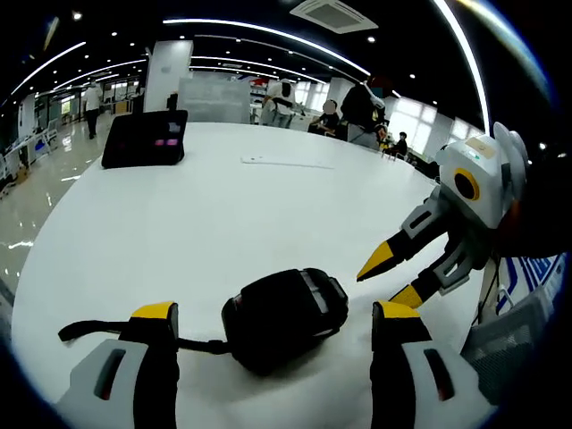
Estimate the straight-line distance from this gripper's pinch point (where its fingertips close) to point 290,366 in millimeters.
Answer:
74

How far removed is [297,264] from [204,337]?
0.143 metres

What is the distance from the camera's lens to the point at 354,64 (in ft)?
11.787

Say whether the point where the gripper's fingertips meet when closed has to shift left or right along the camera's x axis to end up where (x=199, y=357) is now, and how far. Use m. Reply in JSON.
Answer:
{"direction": "left", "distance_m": 0.071}

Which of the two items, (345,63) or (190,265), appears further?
(345,63)

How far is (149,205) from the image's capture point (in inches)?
10.09

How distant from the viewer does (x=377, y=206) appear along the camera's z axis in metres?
0.445

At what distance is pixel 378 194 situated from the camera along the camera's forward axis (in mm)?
531

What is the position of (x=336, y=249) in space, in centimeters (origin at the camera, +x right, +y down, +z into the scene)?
(8.3, 4.9, 27.4)

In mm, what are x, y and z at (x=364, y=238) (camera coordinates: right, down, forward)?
(149, 37, 315)

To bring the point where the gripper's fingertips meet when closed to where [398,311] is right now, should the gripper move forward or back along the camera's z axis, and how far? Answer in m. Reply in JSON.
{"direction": "back", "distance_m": 0.035}

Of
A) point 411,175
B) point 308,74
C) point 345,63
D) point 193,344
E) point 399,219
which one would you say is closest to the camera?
point 193,344

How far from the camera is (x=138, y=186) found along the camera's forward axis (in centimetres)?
28.9

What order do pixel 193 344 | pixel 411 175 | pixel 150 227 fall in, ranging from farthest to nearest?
pixel 411 175
pixel 150 227
pixel 193 344

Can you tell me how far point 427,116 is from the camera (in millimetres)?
3796

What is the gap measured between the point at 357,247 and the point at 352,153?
0.879 meters

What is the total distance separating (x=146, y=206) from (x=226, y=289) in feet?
0.655

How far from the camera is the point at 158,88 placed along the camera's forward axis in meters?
2.963

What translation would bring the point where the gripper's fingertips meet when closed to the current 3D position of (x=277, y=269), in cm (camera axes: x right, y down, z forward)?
(-0.8, 0.4, 10.6)

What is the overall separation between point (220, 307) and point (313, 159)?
0.593 m

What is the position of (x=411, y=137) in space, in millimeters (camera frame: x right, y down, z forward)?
(4141, -2558, 4546)

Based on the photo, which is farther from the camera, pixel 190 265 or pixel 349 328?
pixel 190 265

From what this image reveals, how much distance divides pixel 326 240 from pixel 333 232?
30mm

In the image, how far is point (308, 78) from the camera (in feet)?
17.514

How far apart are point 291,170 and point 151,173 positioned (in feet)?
1.176

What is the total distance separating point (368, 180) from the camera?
0.627 meters

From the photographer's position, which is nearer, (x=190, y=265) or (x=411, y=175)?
(x=190, y=265)
